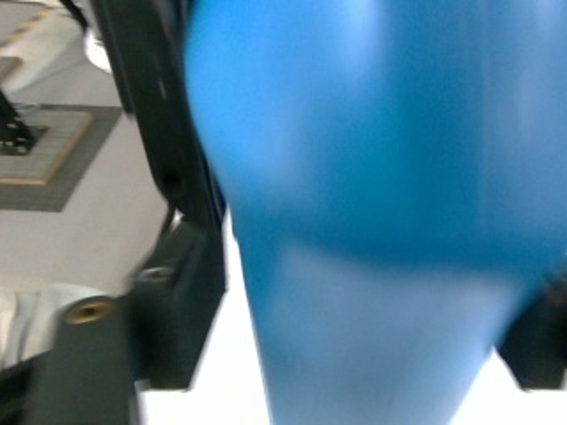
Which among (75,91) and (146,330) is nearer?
(146,330)

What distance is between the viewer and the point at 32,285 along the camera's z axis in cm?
108.3

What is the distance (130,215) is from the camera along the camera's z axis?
1.25 meters

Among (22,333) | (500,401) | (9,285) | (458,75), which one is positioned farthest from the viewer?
(9,285)

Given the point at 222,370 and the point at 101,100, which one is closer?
the point at 222,370

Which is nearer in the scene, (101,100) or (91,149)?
(91,149)

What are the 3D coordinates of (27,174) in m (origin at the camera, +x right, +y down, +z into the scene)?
(-0.876, -0.131, 1.363)

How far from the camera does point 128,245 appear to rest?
3.827 feet

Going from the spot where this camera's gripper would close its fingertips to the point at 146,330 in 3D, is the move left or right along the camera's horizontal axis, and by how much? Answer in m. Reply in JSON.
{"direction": "left", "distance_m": 0.039}

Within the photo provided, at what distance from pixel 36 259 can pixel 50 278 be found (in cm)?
9.6

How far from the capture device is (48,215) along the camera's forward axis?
1255 millimetres

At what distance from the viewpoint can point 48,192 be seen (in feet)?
4.34

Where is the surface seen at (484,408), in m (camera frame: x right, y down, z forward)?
(0.136, 0.133, 0.252)

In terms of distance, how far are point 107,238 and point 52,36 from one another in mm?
1578

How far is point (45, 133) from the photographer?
1.52 metres

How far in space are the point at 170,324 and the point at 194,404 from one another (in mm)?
231

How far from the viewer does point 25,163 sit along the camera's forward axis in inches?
55.17

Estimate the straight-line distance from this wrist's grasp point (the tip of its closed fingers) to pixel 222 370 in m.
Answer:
0.21

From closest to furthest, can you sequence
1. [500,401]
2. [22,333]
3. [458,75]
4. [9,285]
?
[458,75] → [500,401] → [22,333] → [9,285]

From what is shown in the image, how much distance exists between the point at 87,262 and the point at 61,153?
0.53 m

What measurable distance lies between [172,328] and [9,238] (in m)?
1.39

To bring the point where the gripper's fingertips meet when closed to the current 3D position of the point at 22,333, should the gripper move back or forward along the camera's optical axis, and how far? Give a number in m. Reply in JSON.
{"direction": "forward", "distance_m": 0.293}

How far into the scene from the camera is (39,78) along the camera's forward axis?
182.9 cm

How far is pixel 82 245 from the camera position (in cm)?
117.2

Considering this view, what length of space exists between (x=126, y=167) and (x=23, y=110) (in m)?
0.62

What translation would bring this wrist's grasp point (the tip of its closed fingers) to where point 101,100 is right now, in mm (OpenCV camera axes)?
(-798, -494, 1592)

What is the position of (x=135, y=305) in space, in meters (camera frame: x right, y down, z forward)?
(-0.026, 0.016, 0.069)
